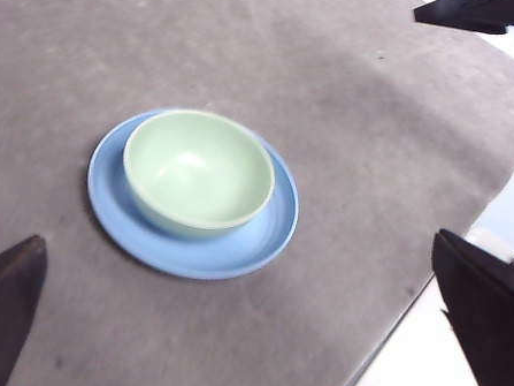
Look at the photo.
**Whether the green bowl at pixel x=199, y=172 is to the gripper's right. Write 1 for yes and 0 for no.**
0

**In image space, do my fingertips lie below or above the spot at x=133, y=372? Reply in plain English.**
The fingertips appear above the spot at x=133, y=372 in the photo.

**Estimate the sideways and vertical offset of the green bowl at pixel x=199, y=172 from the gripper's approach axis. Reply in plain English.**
The sideways and vertical offset from the gripper's axis to the green bowl at pixel x=199, y=172 is 4.4cm to the left and 15.9cm down.

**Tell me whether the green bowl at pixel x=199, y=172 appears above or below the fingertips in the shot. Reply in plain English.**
In the shot, the green bowl at pixel x=199, y=172 is above the fingertips.

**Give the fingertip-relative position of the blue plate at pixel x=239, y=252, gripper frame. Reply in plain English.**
Approximately 0.3cm to the left, 20.4cm down and 29.4cm forward.

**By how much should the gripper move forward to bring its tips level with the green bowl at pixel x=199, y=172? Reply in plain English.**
36.5cm from the fingertips.

